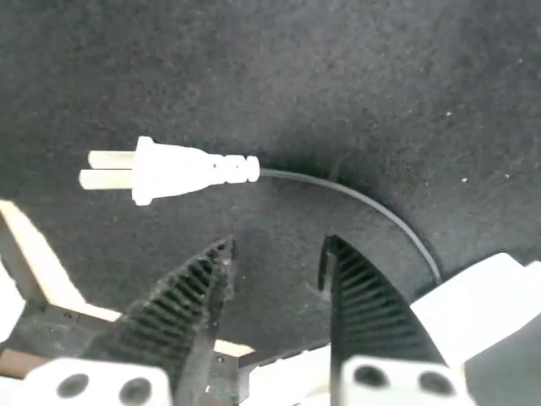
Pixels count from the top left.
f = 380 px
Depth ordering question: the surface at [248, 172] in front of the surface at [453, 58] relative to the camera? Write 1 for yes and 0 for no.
0

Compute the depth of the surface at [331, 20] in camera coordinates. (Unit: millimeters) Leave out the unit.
105

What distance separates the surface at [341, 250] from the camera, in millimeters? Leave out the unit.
122

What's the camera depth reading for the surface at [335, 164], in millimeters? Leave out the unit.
134

